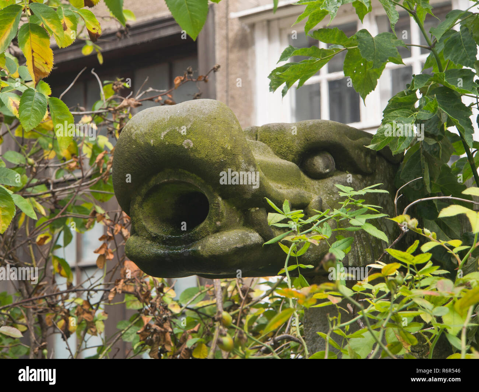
What's the grasp width for the round spout hole? 9.4cm
How far is the yellow leaf near (36, 50) from where the picture was taken? 112.4cm
Camera distance of the round spout hole? 121.0cm
how far away is the stone gargoyle sculpture from the camera in this shot 115.6cm
